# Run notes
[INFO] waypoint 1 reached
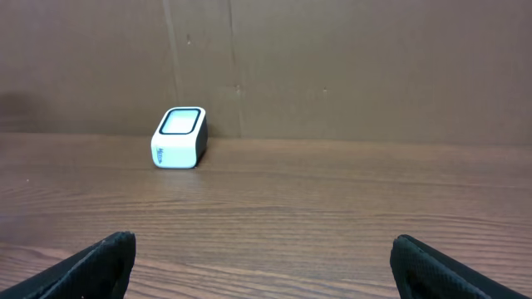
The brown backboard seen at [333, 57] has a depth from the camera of 21.6 inches.
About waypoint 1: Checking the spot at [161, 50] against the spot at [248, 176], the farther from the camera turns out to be the spot at [161, 50].
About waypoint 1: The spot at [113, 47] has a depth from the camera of 24.5 inches.
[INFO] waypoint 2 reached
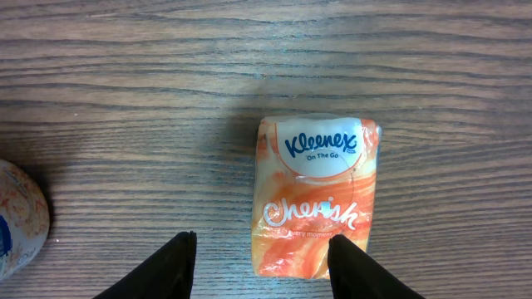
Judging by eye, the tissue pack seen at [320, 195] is 4.6 inches from the camera.
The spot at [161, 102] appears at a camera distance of 5.4 inches.
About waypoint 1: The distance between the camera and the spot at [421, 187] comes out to 17.4 inches.
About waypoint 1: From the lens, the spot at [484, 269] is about 11.6 inches away.
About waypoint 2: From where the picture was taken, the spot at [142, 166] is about 5.6 inches away.
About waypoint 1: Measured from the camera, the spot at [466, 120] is 21.8 inches away.
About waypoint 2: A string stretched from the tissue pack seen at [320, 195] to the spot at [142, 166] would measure 3.7 inches.
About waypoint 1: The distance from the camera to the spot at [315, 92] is 23.0 inches.
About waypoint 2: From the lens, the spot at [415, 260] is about 5.9 inches away.
